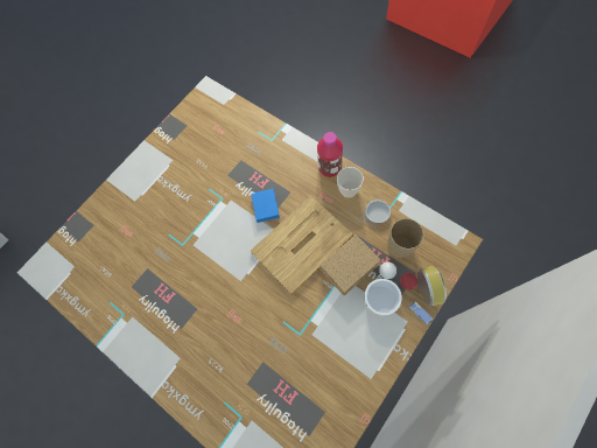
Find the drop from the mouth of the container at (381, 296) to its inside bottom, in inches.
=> About 1.7 inches.
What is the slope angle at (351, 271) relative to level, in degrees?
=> About 0°.
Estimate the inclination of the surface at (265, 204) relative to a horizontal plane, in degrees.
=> About 0°.
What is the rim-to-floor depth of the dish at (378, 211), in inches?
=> About 0.5 inches.
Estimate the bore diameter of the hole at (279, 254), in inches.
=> About 1.5 inches.
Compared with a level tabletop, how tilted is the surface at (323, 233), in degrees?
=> About 0°.
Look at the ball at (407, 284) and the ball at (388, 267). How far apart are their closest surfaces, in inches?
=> About 0.5 inches.
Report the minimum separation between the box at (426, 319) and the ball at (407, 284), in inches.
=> About 1.1 inches.
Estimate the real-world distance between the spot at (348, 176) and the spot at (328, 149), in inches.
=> About 4.2 inches.
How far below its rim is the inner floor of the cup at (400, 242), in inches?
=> About 3.8 inches.
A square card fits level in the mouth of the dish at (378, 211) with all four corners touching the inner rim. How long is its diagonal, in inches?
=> About 2.2 inches.
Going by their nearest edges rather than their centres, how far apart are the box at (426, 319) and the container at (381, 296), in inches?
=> About 1.1 inches.
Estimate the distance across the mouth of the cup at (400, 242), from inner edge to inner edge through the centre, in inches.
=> About 2.7 inches.
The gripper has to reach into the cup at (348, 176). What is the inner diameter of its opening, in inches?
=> About 2.5 inches.
